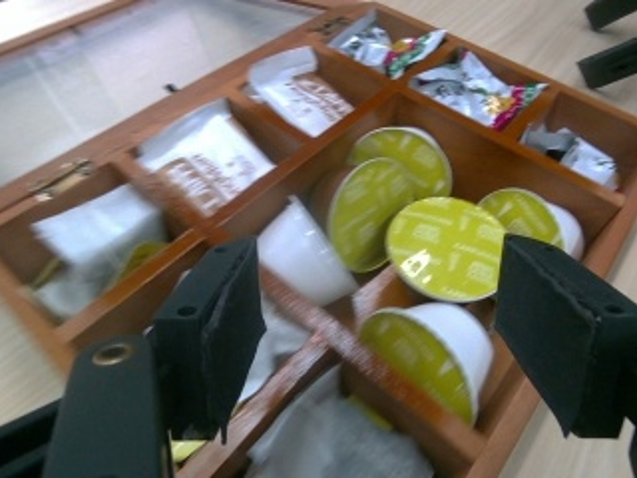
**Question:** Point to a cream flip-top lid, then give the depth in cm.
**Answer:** not in this picture

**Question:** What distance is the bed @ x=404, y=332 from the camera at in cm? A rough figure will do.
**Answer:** no bed in view

**Question:** Which has the larger depth value, the surface at x=353, y=120 or the surface at x=170, y=361?
**Answer:** the surface at x=353, y=120

**Question:** Is a green-lidded capsule in the frame? Write 1 for yes and 0 for no.
**Answer:** 1

